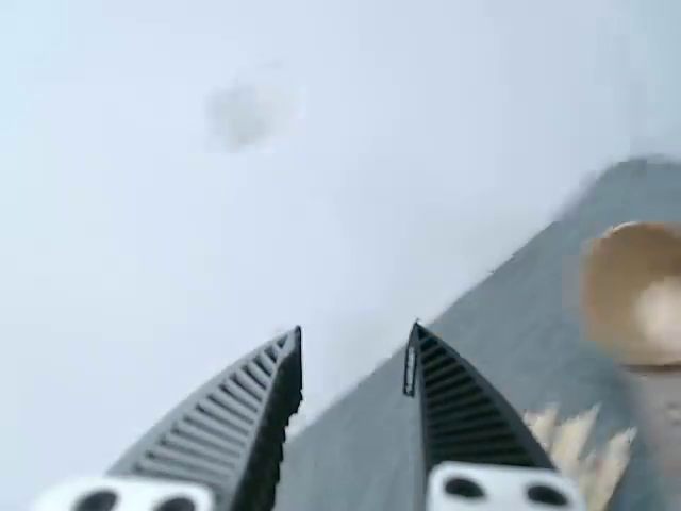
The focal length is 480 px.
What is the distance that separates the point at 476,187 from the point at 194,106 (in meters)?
0.384

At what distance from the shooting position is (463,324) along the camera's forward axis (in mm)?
503

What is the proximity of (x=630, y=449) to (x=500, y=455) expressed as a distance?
358 millimetres

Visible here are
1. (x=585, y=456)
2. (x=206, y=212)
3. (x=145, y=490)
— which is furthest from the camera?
(x=206, y=212)

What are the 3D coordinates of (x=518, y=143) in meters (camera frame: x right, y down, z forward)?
(0.255, -0.148, 0.662)

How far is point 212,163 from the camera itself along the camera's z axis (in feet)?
1.684

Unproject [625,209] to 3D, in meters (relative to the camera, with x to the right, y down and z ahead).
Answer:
(0.331, -0.048, 0.548)

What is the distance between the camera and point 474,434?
3.51 inches

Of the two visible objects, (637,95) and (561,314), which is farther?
(637,95)

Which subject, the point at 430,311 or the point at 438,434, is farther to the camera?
the point at 430,311

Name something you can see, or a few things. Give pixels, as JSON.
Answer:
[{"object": "cup", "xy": [632, 286]}]

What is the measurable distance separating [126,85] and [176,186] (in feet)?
0.344

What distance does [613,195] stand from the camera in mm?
570

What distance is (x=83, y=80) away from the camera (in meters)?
0.445

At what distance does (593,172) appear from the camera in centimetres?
61.1

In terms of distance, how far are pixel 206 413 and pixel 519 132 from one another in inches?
26.04

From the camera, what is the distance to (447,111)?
0.624 metres

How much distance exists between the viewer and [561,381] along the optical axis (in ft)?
1.381
